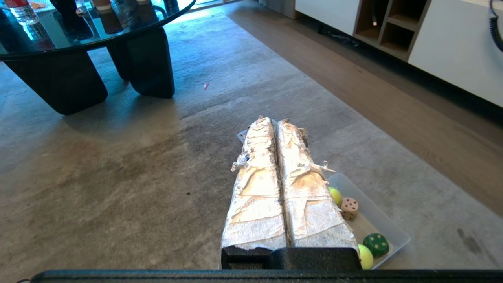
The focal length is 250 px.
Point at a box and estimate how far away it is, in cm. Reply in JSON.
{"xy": [396, 232], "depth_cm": 68.5}
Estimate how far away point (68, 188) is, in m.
0.917
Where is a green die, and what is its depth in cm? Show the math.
Position in the image: (376, 244)
Endpoints: (369, 250), (385, 237)
Apparent span = sqrt((385 - 369)^2 + (250 - 237)^2) = 21 px
Physical span: about 5.5 cm
Depth = focal length * physical span / apparent span = 250 * 5.5 / 21 = 65.5 cm
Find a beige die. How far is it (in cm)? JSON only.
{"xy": [349, 208], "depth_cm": 74.3}
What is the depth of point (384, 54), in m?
1.517
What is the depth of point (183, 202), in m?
0.852
